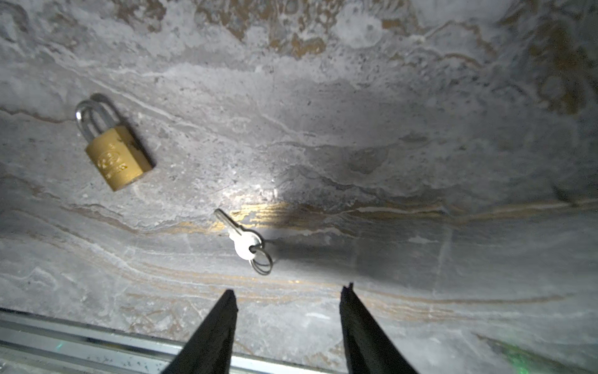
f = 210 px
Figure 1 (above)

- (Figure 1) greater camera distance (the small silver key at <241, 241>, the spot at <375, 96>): The small silver key at <241, 241>
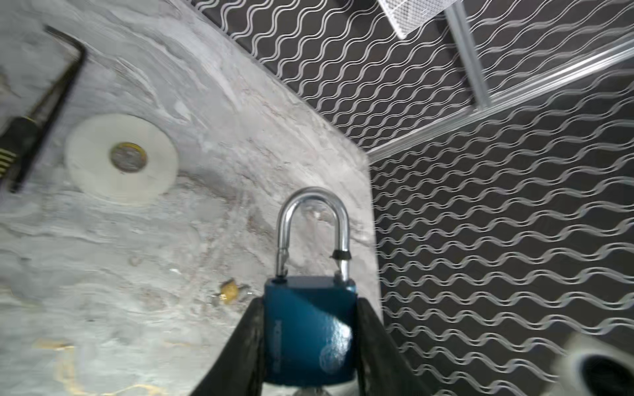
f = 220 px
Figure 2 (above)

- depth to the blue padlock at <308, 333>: 82 millimeters
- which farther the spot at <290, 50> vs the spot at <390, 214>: The spot at <390, 214>
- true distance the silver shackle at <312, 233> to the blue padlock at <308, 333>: 461 millimeters
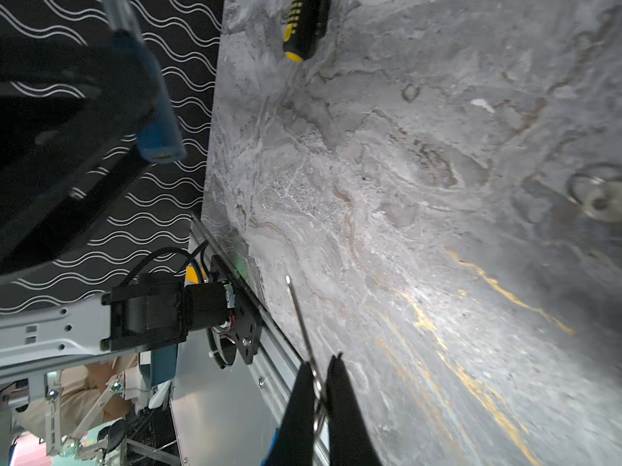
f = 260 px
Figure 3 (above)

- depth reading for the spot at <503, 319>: 133 millimeters
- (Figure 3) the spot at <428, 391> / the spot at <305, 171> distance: 207 millimeters
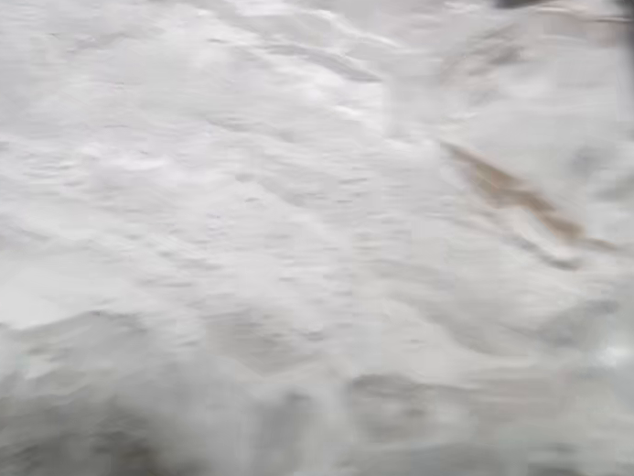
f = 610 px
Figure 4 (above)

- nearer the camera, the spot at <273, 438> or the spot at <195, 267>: The spot at <273, 438>
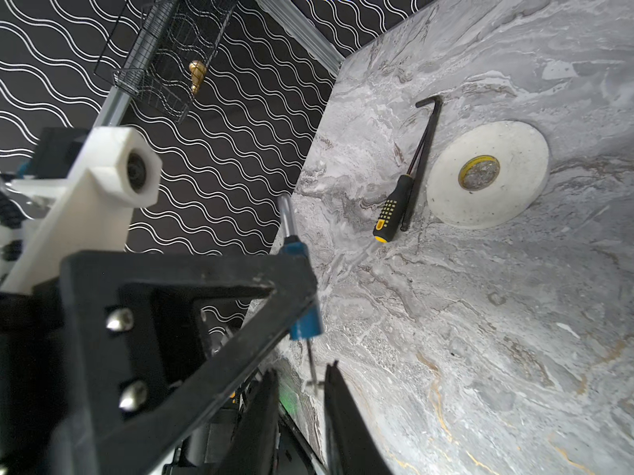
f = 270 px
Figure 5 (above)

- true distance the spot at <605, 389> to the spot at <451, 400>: 106 millimeters
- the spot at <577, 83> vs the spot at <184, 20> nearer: The spot at <577, 83>
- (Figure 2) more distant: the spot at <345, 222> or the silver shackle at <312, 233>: The silver shackle at <312, 233>
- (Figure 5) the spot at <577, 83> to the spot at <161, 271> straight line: 387 millimeters
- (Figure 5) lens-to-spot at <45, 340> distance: 72 millimeters
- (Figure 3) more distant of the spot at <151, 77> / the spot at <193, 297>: The spot at <193, 297>
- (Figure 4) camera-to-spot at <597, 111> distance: 180 millimeters
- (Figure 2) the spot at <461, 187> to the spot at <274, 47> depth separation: 97 millimeters
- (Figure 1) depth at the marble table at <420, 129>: 82 millimeters
